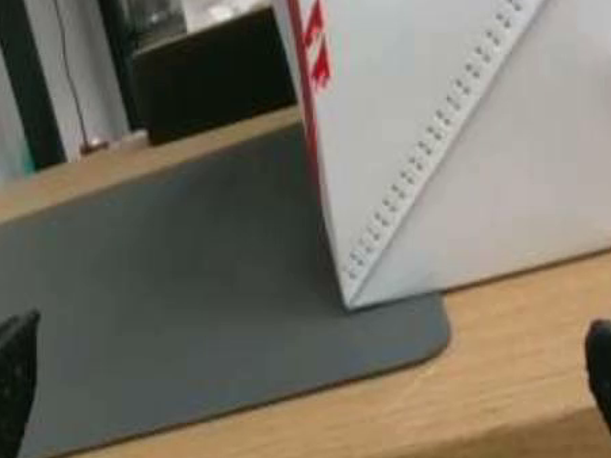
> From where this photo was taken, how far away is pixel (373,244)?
I'd estimate 25.0 cm.
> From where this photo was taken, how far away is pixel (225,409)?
I'd estimate 22.7 cm.
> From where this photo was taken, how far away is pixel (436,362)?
I'd estimate 22.0 cm.
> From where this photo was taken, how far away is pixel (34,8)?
I'd estimate 107.4 cm.
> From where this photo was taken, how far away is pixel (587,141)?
I'd estimate 23.9 cm.
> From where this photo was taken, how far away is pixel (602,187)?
I'd estimate 24.3 cm.
